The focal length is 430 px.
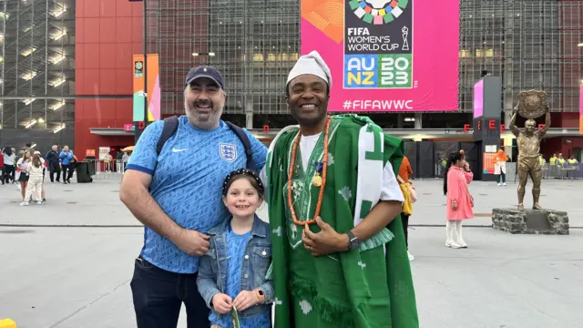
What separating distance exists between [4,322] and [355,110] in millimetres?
28902

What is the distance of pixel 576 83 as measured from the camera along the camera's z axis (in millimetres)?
41406

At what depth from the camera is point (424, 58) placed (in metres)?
28.6

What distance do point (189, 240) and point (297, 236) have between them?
533mm

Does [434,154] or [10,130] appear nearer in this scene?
[434,154]

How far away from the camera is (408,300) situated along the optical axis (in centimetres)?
201

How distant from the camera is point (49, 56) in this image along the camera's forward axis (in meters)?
46.3

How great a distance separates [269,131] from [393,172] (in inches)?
1542

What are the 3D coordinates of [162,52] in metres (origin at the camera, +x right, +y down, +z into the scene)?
(-13.32, -11.53, 44.25)

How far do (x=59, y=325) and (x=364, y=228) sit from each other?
3255 millimetres

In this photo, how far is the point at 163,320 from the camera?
88.9 inches

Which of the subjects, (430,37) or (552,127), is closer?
(430,37)

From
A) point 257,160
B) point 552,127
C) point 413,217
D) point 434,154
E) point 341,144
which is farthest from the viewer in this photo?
point 552,127

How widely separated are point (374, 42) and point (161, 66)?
25.1 m

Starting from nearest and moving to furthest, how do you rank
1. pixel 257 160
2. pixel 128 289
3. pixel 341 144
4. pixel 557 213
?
pixel 341 144
pixel 257 160
pixel 128 289
pixel 557 213

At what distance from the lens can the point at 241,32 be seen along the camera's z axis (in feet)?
143

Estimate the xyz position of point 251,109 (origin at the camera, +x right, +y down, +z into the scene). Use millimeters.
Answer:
(-4072, -5569, 44000)

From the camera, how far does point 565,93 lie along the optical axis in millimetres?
41625

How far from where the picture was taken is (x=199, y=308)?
2.29 meters

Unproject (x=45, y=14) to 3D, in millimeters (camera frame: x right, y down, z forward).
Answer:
(-26685, -16228, 46375)

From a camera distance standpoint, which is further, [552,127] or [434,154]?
[552,127]

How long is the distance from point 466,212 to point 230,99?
3850cm

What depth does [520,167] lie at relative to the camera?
30.9 feet
